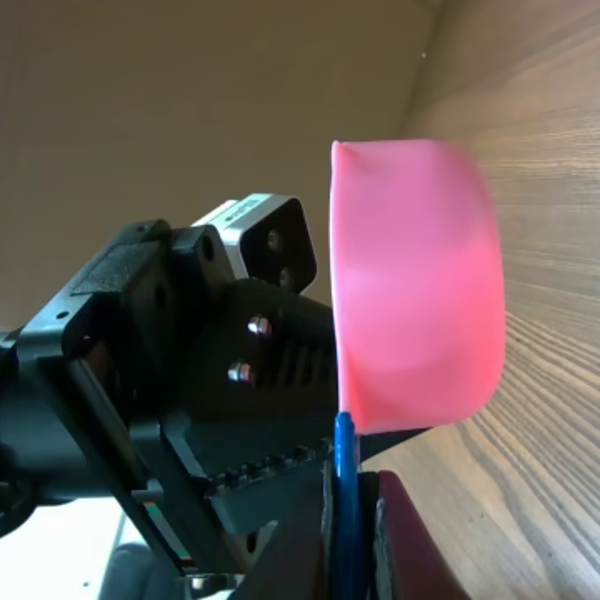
the pink scoop at pixel column 419, row 309 L/R of the fingertips = right
TCP approach distance the pink scoop at pixel column 419, row 309 = 2.0 cm
required vertical TCP shift to the pink scoop at pixel column 419, row 309, wrist frame = 2.7 cm up
